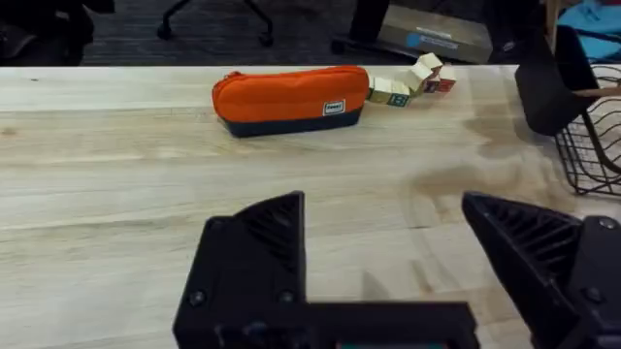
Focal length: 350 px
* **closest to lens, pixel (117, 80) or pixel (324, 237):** pixel (324, 237)
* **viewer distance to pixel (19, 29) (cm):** 102.7
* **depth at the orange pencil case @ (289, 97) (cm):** 49.6
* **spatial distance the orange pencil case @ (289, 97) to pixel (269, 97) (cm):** 2.9
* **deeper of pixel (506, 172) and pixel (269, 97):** pixel (506, 172)
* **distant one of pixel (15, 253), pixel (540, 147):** pixel (540, 147)
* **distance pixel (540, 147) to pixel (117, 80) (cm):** 71.4
